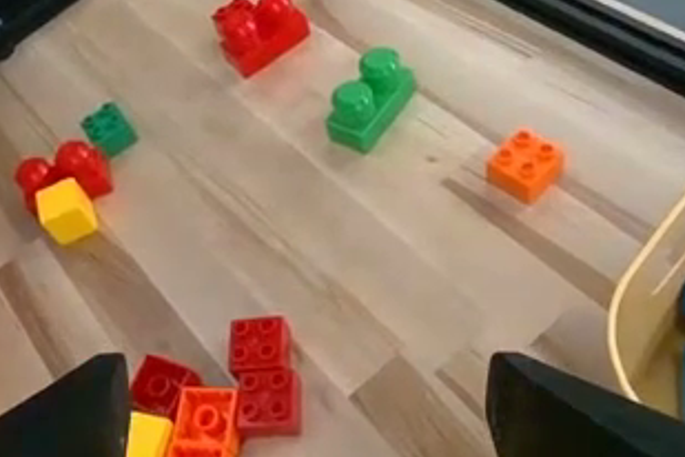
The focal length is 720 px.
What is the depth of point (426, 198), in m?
0.45
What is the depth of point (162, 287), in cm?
47.5
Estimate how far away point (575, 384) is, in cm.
9.2
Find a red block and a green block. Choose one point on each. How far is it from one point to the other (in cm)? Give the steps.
Red block: at (262, 27), depth: about 54.5 cm
Green block: at (371, 100), depth: about 46.4 cm
Offset in the image plane: about 10.0 cm
Depth offset = 54.5 - 46.4 = 8.1 cm
Total distance = sqrt(offset in the image plane^2 + depth offset^2) = sqrt(10.0^2 + 8.1^2) = 12.9 cm
